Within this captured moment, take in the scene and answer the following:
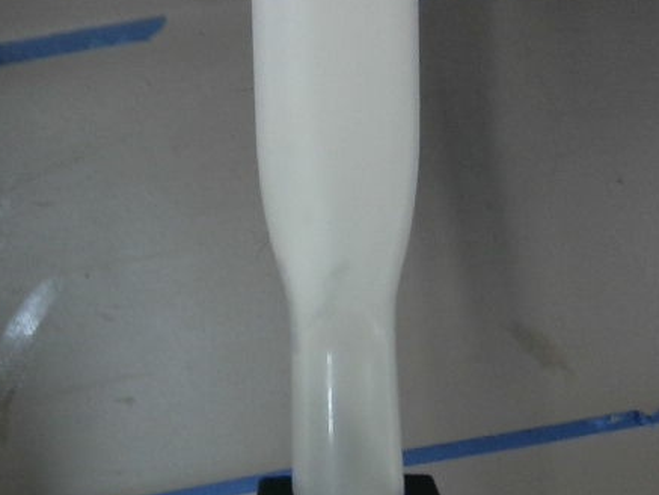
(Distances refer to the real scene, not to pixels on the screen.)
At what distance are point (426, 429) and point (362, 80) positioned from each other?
0.258 m

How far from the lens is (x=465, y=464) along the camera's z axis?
0.368 metres

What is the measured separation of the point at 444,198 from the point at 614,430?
15.4cm

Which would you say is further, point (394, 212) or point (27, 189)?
point (27, 189)

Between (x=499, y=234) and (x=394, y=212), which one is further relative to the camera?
(x=499, y=234)

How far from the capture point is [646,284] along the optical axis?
0.366 metres

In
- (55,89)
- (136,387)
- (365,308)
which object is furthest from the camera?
(136,387)

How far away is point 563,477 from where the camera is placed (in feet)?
1.225

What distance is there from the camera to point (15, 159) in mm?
332

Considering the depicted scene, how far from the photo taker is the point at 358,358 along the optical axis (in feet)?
0.467

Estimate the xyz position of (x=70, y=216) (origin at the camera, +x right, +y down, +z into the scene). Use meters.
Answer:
(-0.127, -0.015, 0.338)

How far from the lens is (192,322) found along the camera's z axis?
0.349 meters

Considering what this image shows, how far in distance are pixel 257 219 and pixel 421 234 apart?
82 mm

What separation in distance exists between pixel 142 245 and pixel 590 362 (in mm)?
236

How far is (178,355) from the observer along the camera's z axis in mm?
351

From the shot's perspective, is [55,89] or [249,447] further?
[249,447]

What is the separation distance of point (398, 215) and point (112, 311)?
0.773ft

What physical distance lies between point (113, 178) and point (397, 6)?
0.223m

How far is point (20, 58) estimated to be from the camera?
1.067ft

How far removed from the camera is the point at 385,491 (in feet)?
0.459

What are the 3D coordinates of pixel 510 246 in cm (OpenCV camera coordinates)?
(9.1, 0.0, 35.8)

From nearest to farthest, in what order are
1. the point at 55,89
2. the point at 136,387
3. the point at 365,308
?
the point at 365,308, the point at 55,89, the point at 136,387

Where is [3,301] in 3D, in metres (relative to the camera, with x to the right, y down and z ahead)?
(-0.162, 0.027, 0.341)
